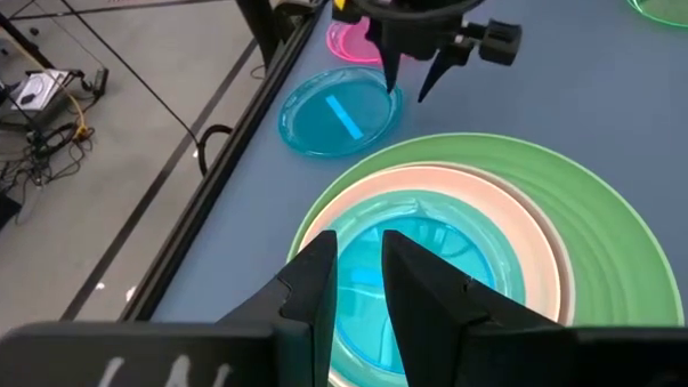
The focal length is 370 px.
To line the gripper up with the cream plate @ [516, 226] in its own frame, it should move 12.8 centimetres to the right and 6.2 centimetres down.
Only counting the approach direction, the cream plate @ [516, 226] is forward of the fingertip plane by 14.7 centimetres.
